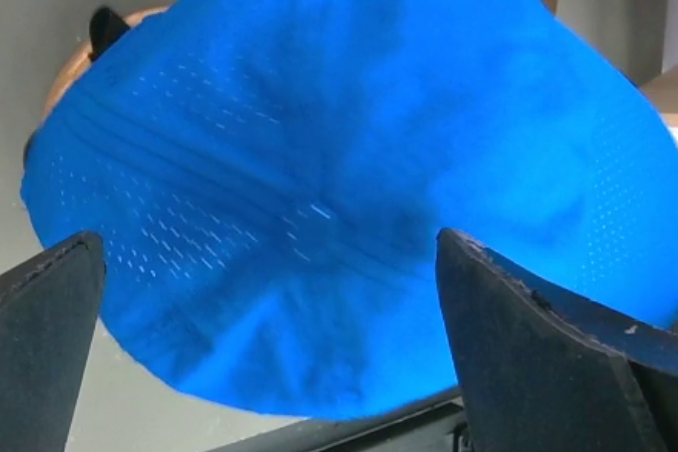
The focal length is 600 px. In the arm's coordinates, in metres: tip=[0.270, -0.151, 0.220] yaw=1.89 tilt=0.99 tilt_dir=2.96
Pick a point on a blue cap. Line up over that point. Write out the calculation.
Blue cap: pixel (271, 149)
Where the gripper would land: (236, 237)
Gap right in the image: about 0.008 m
Gap up in the image: about 0.023 m
Image right, in the arm's axes = (cos(yaw), sin(yaw)) = (cos(1.89), sin(1.89)) = (-0.314, 0.949)
Image up, in the arm's axes = (-sin(yaw), cos(yaw)) = (-0.949, -0.314)
Move = gap right * image right + gap up * image up = 0.008 * (-0.314, 0.949) + 0.023 * (-0.949, -0.314) = (-0.024, 0.000) m
New position = tip + move = (0.270, -0.151) + (-0.024, 0.000) = (0.246, -0.151) m
Distance to move = sqrt((-0.024)^2 + 0.000^2) = 0.024 m
Lined up before the move (within 0.02 m)? 0.024 >= 0.02, so no
